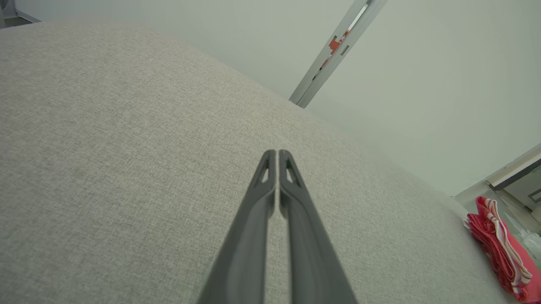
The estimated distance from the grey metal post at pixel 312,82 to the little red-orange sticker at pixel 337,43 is 6 inches.
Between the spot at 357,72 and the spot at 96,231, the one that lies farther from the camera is the spot at 357,72.
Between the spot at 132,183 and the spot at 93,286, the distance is 3 inches.
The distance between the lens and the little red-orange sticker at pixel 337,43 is 26 inches.
